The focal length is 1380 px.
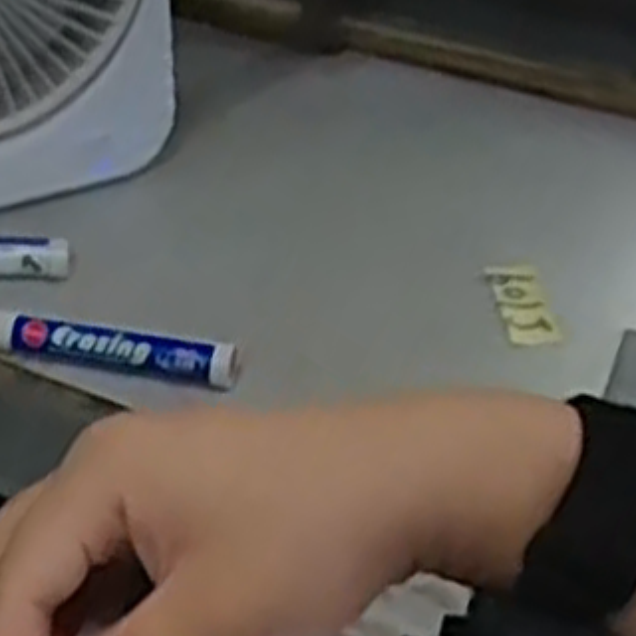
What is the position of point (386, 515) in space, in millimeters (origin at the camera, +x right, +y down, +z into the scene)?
(17, 51, 358)

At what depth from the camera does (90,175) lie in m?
0.651

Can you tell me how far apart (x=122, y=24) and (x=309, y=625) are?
0.349m

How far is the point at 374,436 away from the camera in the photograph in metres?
0.367

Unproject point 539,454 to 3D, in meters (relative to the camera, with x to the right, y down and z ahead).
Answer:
(0.056, 0.035, 0.357)

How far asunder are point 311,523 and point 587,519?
68 mm

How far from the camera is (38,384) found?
20.74 inches

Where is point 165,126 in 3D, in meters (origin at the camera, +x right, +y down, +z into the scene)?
(-0.073, -0.091, 0.654)

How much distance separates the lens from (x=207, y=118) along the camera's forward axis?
69.3 cm

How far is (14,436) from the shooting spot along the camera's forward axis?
0.496 meters

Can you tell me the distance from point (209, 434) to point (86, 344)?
0.582 ft

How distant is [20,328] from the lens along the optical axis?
526 millimetres

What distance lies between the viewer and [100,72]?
623 millimetres

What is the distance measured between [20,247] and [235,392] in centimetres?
12.5

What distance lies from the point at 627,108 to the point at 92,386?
1.209 feet

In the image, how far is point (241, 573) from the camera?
339 millimetres

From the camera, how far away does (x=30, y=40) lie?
592mm
